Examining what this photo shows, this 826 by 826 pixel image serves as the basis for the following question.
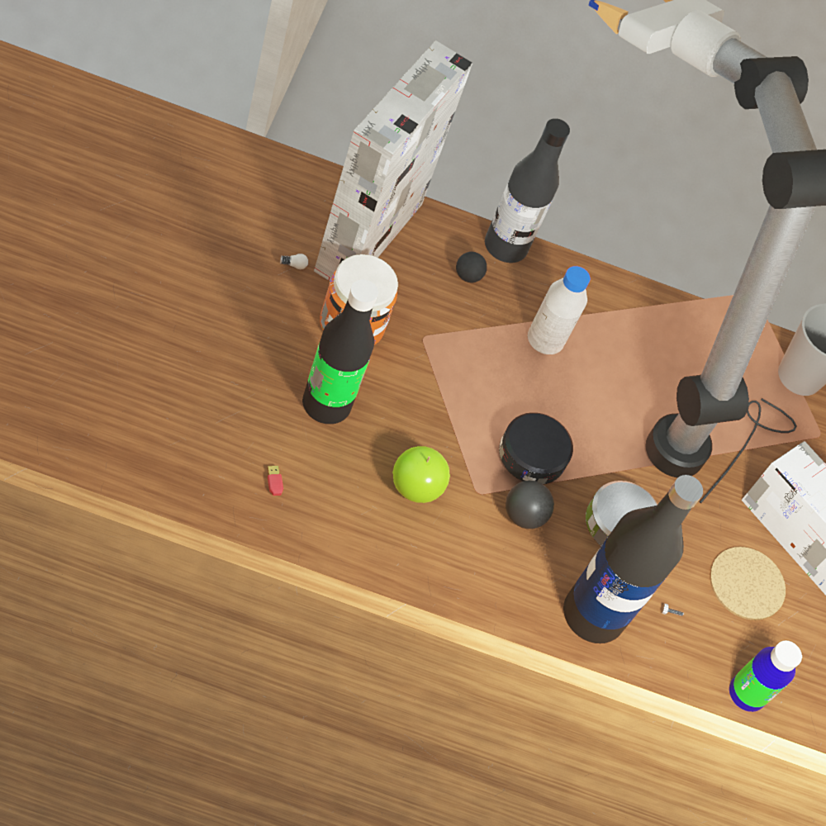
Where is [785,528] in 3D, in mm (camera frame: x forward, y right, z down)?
(1947, 450, 139)

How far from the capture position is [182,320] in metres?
1.95

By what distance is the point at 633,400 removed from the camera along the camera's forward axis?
2.03m

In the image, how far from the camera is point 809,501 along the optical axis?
1.90m

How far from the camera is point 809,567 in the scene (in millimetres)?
1944

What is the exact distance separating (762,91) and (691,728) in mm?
757

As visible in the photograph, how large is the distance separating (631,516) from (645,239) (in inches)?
72.53

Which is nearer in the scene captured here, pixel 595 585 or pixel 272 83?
pixel 595 585

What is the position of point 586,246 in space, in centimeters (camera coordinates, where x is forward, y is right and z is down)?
(340.6, 36.5, -35.1)

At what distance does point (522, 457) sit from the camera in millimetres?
1909

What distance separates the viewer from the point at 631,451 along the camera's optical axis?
6.533 feet

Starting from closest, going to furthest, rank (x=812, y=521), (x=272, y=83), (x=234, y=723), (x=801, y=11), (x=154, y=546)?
(x=154, y=546), (x=234, y=723), (x=812, y=521), (x=272, y=83), (x=801, y=11)

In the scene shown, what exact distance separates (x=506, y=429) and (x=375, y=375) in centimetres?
17.5

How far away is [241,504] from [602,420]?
473 millimetres

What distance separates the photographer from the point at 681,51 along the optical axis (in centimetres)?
192.5

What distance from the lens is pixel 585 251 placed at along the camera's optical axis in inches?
133.80

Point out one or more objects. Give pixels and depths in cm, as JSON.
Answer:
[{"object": "bottle", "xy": [527, 197], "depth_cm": 199.6}]

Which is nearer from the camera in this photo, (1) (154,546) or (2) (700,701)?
(1) (154,546)
